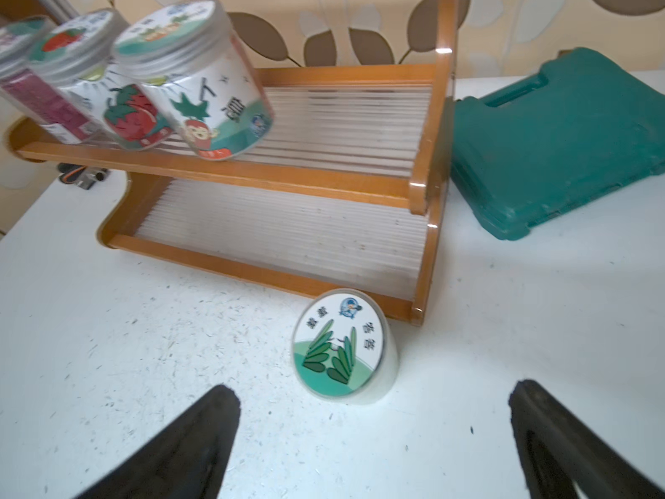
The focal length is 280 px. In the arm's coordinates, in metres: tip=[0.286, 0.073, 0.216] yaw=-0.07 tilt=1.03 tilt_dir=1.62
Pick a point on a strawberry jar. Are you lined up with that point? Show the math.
Strawberry jar: pixel (71, 61)
Going straight down, the gripper lands at: (410, 420)
Error right in the picture ≈ -0.237 m
Error up in the picture ≈ 0.221 m
Picture right, in the arm's axes = (cos(yaw), sin(yaw)) = (cos(-0.07), sin(-0.07)) = (0.998, -0.070)
Picture up, in the arm's axes = (-sin(yaw), cos(yaw)) = (0.070, 0.998)
Move = error right × picture right + error up × picture up = -0.237 × (0.998, -0.070) + 0.221 × (0.070, 0.998) = (-0.221, 0.237) m
Target = tip + move = (0.286, 0.073) + (-0.221, 0.237) = (0.065, 0.310) m
Length of the move = √((-0.221)² + 0.237²) = 0.324 m
Lined up (within 0.02 m)? 0.324 ≥ 0.02, so no
